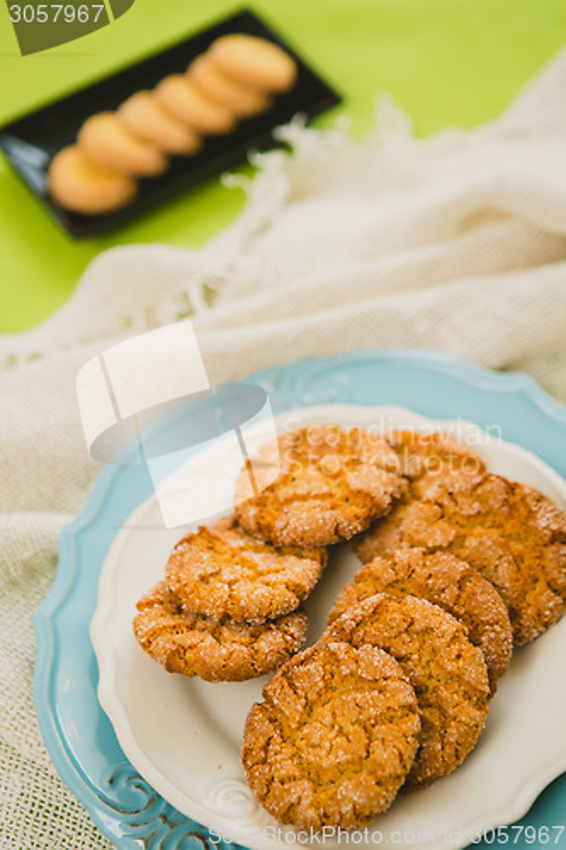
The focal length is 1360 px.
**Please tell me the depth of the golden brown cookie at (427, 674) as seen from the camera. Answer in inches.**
19.3 inches

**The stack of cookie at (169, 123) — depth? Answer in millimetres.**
741 millimetres

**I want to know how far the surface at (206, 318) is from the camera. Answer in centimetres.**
64.9 centimetres

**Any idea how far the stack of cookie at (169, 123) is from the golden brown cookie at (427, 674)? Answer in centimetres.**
37.5 centimetres

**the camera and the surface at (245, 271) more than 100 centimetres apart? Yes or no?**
no

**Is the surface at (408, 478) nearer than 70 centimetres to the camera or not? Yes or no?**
yes

